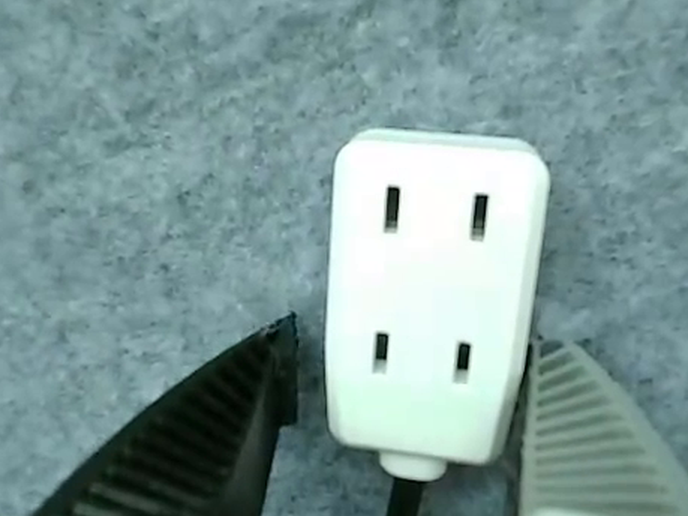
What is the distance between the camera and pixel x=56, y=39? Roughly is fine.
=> 107 mm
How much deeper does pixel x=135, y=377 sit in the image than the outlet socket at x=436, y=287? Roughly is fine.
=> 26 mm
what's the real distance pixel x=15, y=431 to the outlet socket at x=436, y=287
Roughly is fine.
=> 89 mm
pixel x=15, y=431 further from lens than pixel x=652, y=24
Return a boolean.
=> true
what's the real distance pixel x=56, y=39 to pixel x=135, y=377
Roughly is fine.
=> 61 mm
